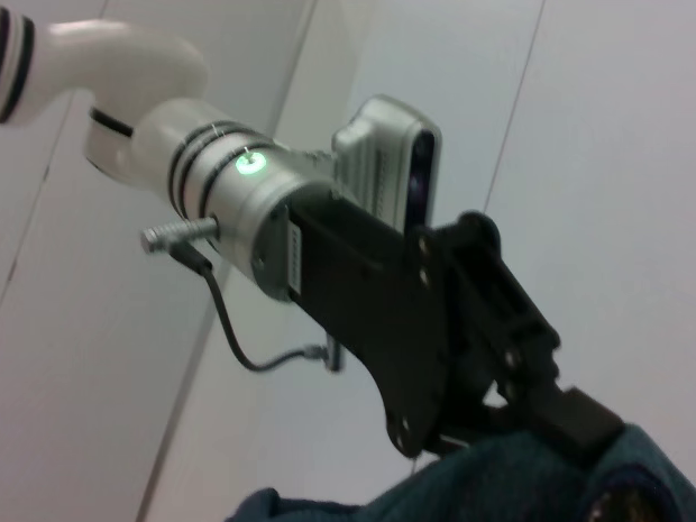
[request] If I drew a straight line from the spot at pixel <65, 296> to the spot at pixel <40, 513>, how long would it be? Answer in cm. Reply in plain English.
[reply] Roughly 36.7cm.
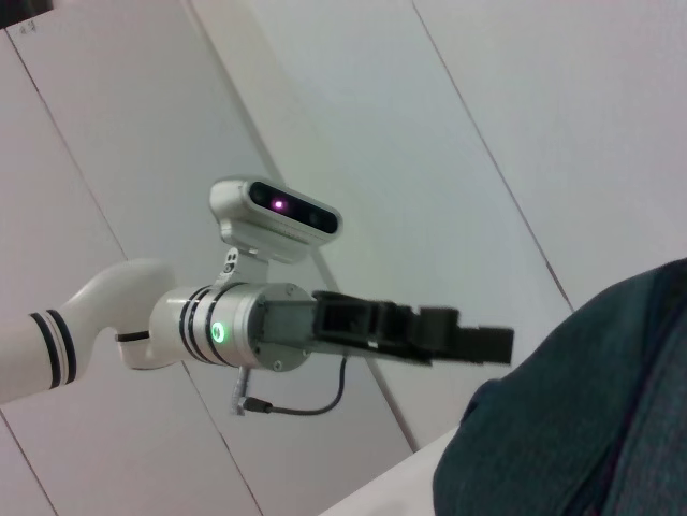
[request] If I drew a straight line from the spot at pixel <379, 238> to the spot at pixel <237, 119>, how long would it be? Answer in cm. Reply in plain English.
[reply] Roughly 47.6cm.
